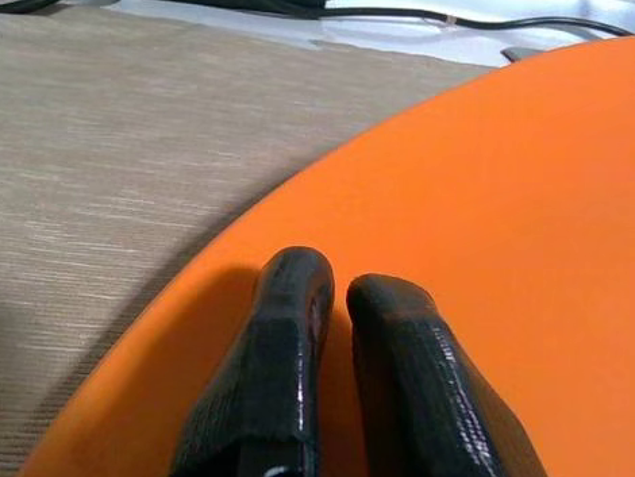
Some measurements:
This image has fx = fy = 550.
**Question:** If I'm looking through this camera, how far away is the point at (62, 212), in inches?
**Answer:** 6.5 inches.

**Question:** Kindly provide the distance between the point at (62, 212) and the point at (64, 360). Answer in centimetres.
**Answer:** 6.3 centimetres.

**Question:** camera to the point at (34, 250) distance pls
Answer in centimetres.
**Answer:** 14.9 centimetres.

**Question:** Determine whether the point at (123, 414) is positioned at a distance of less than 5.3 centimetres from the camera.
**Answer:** No.

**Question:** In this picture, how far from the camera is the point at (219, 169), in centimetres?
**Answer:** 20.4 centimetres.

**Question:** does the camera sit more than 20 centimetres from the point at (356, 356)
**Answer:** No.

